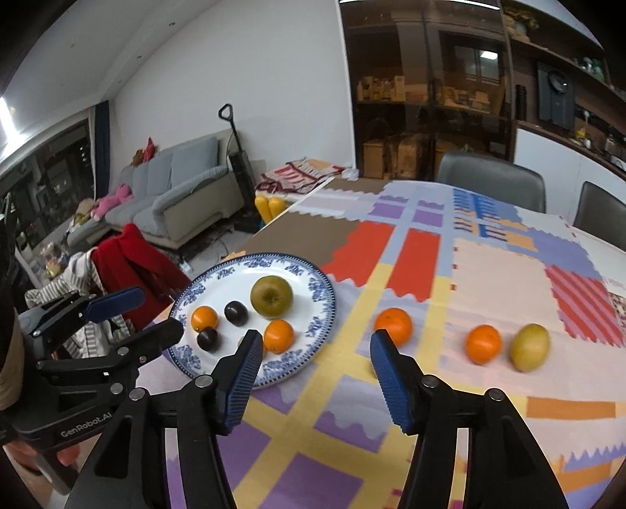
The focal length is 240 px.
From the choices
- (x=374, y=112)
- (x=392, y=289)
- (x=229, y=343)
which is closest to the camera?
(x=229, y=343)

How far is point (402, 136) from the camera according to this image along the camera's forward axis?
1.15m

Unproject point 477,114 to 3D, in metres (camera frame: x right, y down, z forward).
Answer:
(0.791, -0.770, 0.807)

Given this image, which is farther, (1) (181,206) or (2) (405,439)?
(1) (181,206)

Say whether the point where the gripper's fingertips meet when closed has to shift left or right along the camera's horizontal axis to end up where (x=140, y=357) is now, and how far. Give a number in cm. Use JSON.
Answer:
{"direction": "left", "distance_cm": 9.6}

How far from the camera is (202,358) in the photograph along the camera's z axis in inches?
9.01

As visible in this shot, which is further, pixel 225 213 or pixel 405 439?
pixel 225 213

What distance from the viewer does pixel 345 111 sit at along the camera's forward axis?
4.398ft

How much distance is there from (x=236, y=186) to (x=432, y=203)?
6.292 feet

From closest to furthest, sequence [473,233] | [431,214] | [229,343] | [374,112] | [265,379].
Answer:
[265,379] < [229,343] < [473,233] < [431,214] < [374,112]

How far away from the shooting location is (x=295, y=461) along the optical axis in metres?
0.15

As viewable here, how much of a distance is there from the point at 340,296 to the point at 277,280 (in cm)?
8.5

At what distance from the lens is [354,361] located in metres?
0.23

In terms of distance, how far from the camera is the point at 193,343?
0.810 feet

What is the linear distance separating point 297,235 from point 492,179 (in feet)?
1.89

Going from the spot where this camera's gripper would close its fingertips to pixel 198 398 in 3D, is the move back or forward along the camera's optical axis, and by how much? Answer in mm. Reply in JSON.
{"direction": "back", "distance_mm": 65}

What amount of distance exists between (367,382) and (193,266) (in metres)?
1.83

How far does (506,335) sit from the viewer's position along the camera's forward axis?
211mm

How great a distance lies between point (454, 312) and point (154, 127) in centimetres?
354.6

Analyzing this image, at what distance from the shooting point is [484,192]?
1.760 ft

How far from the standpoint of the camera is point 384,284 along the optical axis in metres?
0.31

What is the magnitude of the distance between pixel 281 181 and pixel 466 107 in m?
1.12

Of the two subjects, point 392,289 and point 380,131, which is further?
point 380,131

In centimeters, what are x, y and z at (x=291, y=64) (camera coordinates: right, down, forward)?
(-18.1, -145.4, 123.7)

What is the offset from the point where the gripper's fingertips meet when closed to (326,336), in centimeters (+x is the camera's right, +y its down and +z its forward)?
(0.9, 3.1, 10.9)

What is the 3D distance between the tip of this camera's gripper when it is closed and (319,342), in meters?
0.11

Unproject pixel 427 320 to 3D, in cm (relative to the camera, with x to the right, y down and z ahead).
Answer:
(12.6, 5.8, 25.2)
